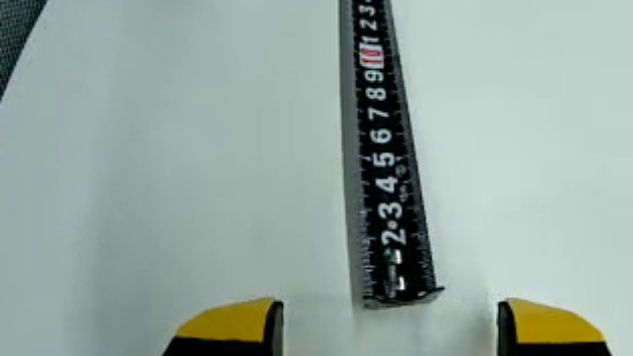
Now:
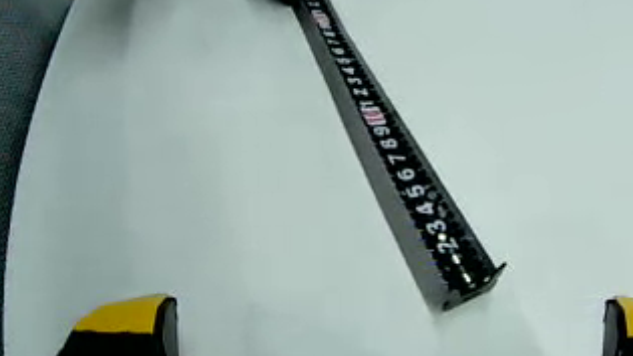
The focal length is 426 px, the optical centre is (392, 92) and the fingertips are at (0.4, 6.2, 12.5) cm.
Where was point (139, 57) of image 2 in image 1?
out of view
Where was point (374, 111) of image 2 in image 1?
[375, 51]
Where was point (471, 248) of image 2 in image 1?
[418, 250]
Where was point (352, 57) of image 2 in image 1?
out of view
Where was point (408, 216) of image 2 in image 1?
[362, 188]
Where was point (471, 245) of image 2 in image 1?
[420, 246]
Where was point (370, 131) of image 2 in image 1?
[359, 74]
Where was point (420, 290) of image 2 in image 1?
[350, 279]
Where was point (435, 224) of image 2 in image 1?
[390, 206]
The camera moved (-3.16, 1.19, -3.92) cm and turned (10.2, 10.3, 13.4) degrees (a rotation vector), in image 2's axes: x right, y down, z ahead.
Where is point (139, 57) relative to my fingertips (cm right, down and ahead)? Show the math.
Same point in image 1: out of view, so can't triangulate
Depth by eye ≈ 27.4 cm
Right of the camera ≈ -18.7 cm
Down from the camera ≈ -2.6 cm
From the fingertips = (right, down, depth) - fingertips = (-18.7, -2.6, 27.4) - (0.4, 6.2, 12.5) = (-19.1, -8.8, 14.9) cm
Between the fingers? no
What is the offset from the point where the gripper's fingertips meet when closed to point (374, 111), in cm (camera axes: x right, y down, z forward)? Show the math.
Same point in image 1: (375, 51)
Lens distortion: small
With the camera's turn undone = (375, 51) rotated by (-10.2, -10.3, -13.4) degrees = (297, 141)
Parallax in x = 297 - 374 = -77 px
Pixels from centre = 297 - 392 = -95 px
Depth = (focal length · move right - pixels from centre · move ahead) / parallax = (426 · (-3.16) - (-95) · (-3.92)) / (-77) = (-1346.16 - 372.4) / (-77) = -1718.56 / (-77) = 22.3 cm
Right of the camera = (x - centre x) · depth / focal length = (374 - 392) · 22.3 / 426 = -0.9 cm
Down from the camera = (y - centre y) · depth / focal length = (111 - 92) · 22.3 / 426 = 1.0 cm
From the fingertips = (right, down, depth) - fingertips = (-0.9, 1.0, 22.3) - (0.4, 6.2, 12.5) = (-1.3, -5.2, 9.8) cm
Between the fingers? no
